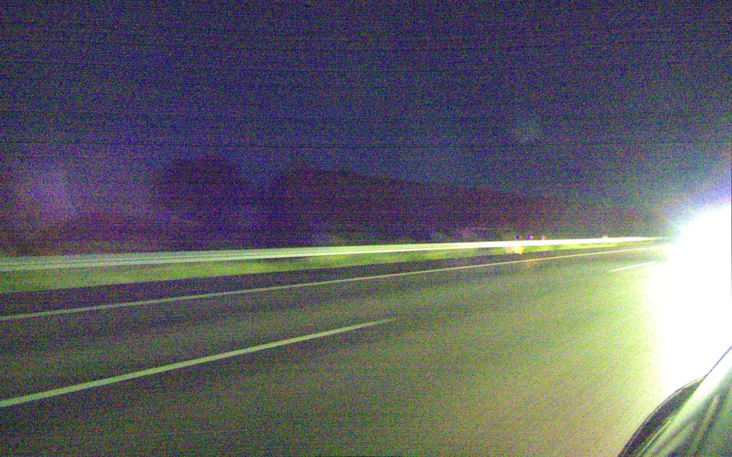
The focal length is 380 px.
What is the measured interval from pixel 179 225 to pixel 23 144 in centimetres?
1450

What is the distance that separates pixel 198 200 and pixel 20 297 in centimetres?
3471

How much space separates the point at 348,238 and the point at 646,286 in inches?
554

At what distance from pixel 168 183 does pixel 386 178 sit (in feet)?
84.1

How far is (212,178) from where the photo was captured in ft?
137

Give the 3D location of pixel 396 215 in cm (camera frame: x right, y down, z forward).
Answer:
(235, -55, 2508)

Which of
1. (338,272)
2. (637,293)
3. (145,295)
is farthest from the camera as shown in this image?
(338,272)

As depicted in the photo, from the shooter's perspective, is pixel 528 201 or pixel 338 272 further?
pixel 528 201

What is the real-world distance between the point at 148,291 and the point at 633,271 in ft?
49.2

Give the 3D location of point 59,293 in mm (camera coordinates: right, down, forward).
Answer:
(-6532, 1441, 8186)

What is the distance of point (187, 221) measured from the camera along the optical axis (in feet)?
138

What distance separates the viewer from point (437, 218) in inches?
1096

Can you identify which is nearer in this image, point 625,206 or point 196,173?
point 196,173

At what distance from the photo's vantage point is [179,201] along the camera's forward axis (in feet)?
129

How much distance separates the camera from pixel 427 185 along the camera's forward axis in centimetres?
2715

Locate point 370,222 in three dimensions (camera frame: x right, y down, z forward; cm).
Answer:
(60, -6, 2366)

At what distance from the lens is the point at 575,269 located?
1357cm

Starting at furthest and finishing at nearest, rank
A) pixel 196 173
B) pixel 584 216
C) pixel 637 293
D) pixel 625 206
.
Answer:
pixel 625 206 > pixel 584 216 > pixel 196 173 > pixel 637 293

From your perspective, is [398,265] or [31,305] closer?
[31,305]

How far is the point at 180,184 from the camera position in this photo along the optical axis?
1556 inches

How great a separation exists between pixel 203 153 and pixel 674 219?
247 feet

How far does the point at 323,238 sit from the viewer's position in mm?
19597

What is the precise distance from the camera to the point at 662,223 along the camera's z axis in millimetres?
67508
